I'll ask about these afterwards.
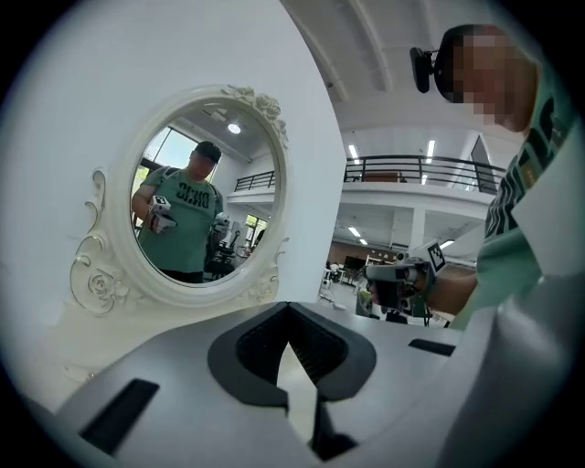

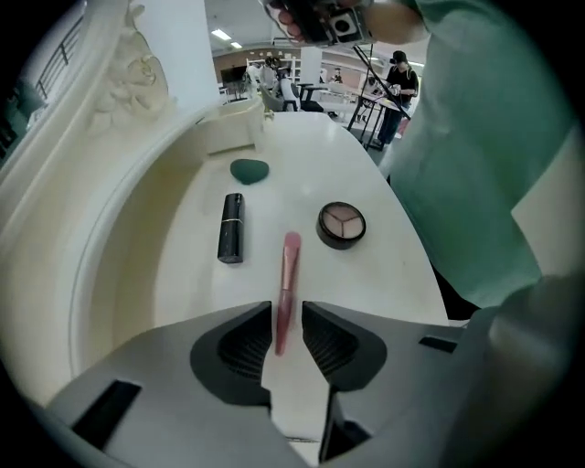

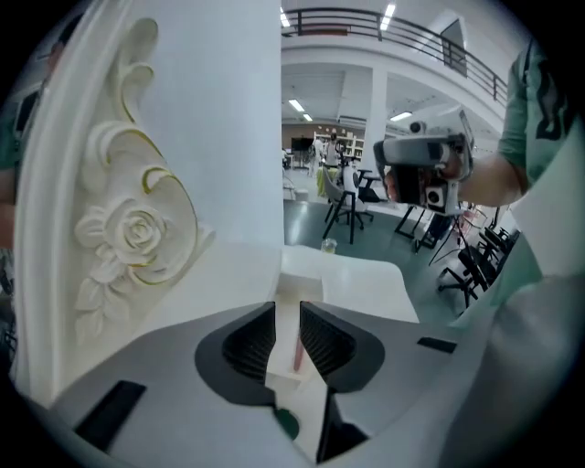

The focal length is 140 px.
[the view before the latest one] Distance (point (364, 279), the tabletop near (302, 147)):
23.2 cm
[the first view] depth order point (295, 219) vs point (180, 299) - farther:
point (295, 219)
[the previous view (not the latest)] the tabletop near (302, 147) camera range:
22.5 cm
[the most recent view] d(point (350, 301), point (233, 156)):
40.0 cm
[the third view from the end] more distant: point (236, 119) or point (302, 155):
point (302, 155)
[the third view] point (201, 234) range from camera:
20.7 cm
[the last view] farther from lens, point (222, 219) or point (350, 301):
point (222, 219)
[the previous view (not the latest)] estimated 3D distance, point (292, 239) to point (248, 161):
14.5 cm
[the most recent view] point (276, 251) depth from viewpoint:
23.8 cm
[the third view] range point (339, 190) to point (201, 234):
124.6 cm
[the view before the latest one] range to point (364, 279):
12.3 cm
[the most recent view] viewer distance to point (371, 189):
155.2 cm
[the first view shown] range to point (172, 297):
25.4 cm
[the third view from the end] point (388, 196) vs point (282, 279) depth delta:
181.9 cm
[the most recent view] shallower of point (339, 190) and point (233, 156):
point (233, 156)
